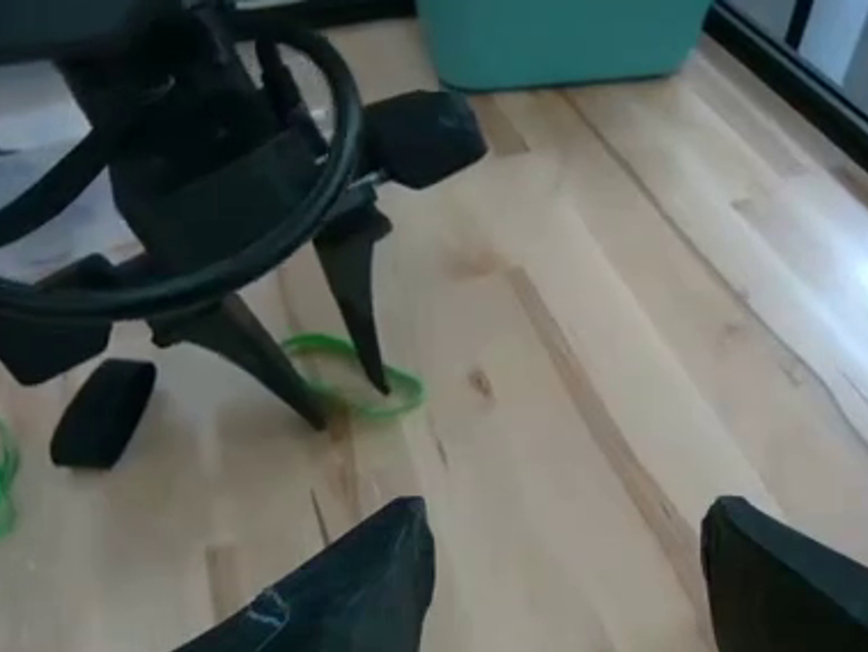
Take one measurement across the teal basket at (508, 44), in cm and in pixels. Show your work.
Physical size ≈ 17.2 cm
Edges: (430, 45), (692, 45)
Apparent size = 692 - 430 = 262 px
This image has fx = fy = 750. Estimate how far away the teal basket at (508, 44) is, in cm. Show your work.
Depth = focal length * physical size / apparent size = 750 * 17.2 / 262 = 49.2 cm
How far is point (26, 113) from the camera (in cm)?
46.5
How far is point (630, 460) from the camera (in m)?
0.31
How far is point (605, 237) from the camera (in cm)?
40.5
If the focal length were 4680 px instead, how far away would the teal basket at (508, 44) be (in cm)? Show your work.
Depth = focal length * physical size / apparent size = 4680 * 17.2 / 262 = 307.2 cm
